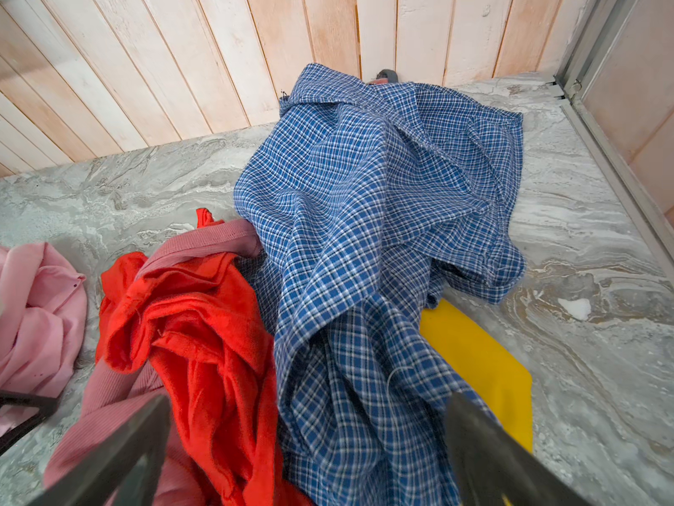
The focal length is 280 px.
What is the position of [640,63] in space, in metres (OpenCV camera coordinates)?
(0.331, -0.196, 0.347)

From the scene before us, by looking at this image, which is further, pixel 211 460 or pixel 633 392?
pixel 633 392

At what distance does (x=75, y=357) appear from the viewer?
0.995ft

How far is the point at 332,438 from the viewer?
0.13m

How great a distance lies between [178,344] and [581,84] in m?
0.55

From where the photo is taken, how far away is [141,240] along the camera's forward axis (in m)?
0.38

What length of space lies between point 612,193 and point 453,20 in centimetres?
26.7

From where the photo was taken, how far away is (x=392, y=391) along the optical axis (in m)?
0.15

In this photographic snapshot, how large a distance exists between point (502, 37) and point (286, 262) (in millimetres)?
432

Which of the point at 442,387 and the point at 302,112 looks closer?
the point at 442,387

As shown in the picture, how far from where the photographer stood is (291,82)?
43.7cm

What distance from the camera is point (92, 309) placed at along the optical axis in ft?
1.09

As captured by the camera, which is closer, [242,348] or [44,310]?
[242,348]

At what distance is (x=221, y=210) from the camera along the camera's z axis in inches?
14.95

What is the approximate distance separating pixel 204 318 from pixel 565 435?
25.5 cm

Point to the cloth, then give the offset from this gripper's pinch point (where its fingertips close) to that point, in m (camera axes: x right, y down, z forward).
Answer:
(40, 315), offset (-0.328, 0.018, 0.194)

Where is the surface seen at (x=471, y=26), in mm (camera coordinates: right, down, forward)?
(172, -277, 386)

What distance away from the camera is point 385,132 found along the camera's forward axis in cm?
20.7

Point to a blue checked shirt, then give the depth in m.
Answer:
(381,210), 0.170 m
